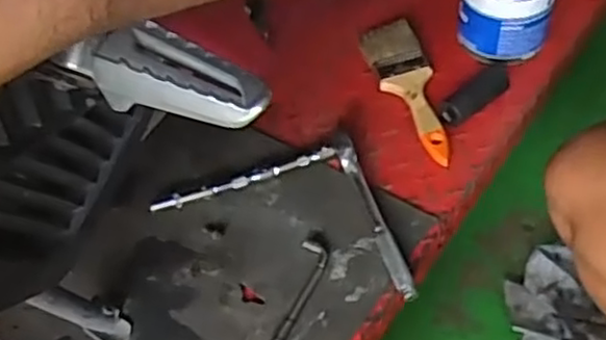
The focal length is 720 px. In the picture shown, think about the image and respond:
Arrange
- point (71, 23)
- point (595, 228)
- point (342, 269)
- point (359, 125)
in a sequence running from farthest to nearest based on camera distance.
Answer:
point (359, 125), point (342, 269), point (595, 228), point (71, 23)

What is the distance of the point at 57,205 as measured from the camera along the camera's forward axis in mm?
423

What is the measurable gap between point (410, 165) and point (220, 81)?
481mm

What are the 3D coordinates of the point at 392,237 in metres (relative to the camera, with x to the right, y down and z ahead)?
(0.082, 0.063, 0.662)

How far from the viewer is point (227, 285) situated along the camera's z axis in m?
0.663

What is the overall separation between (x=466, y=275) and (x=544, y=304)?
9.2 centimetres

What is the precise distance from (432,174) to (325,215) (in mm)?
117

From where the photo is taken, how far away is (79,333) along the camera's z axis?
0.643 metres

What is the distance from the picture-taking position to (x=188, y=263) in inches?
26.66

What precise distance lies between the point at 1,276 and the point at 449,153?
46.8 cm

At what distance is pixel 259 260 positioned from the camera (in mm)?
677

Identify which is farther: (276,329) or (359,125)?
(359,125)

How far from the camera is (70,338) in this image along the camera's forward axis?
0.641 metres

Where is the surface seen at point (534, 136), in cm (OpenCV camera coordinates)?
(28.9, -4.1, 90.1)

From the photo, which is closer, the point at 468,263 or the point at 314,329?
the point at 314,329

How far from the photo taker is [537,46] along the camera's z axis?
802mm

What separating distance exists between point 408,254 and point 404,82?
21.0cm

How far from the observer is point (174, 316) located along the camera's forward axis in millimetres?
643

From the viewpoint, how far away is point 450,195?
70.3cm

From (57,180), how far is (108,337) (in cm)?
26.4

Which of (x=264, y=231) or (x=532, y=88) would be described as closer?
(x=264, y=231)

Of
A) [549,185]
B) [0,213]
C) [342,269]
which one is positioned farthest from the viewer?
[342,269]

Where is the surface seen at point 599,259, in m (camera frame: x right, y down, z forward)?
(0.225, 0.068, 0.543)
